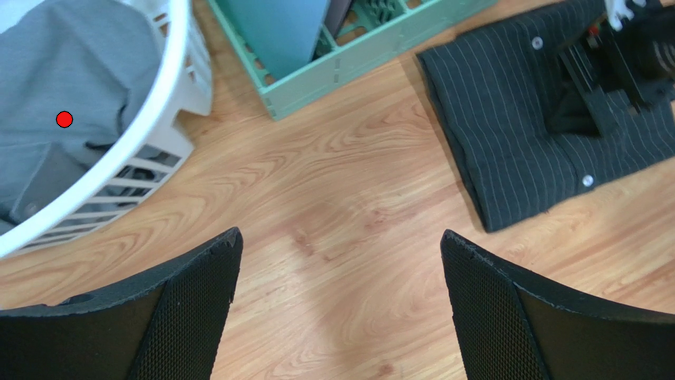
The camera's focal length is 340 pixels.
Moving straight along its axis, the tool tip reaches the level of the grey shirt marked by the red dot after 18.8 centimeters.
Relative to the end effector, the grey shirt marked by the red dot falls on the left.
